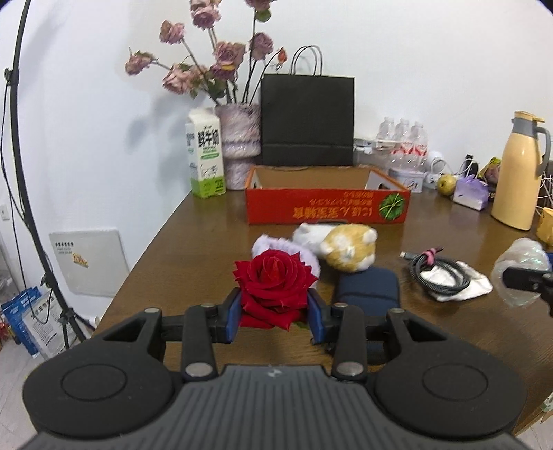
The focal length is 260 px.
1. Is the point at (x=402, y=174) located more distant from the camera compared to the point at (x=472, y=263)?
Options: No | Yes
Yes
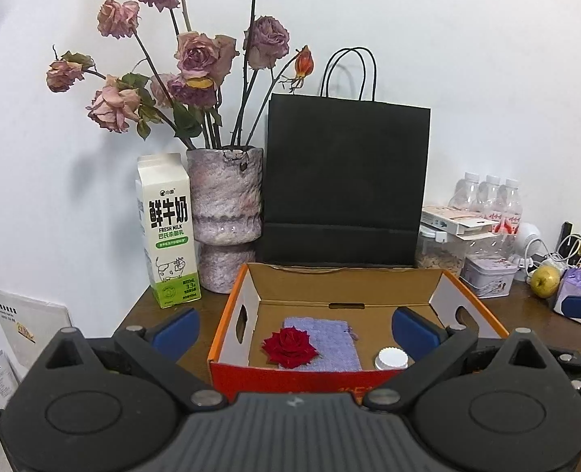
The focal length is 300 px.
2. Is the point at (x=460, y=29) located more distant from the camera compared to the point at (x=86, y=415)?
Options: Yes | No
Yes
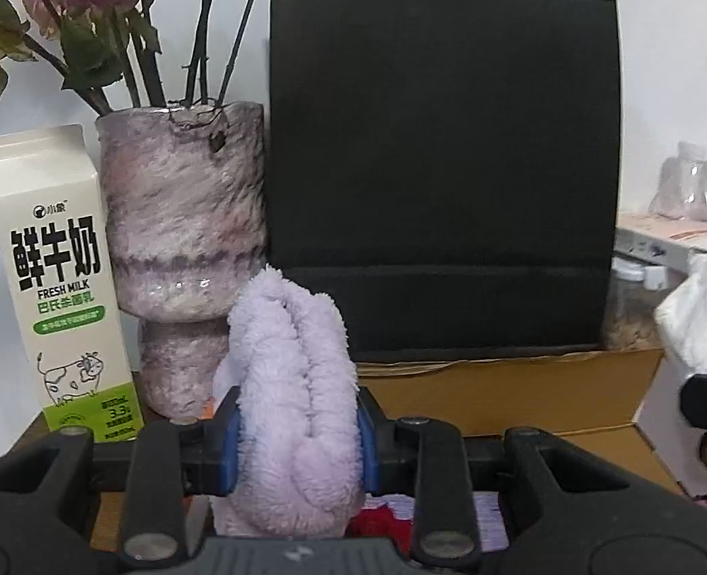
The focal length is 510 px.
3. Is the point at (x=296, y=519) located more distant from the camera compared to the point at (x=499, y=394)?
Options: Yes | No
No
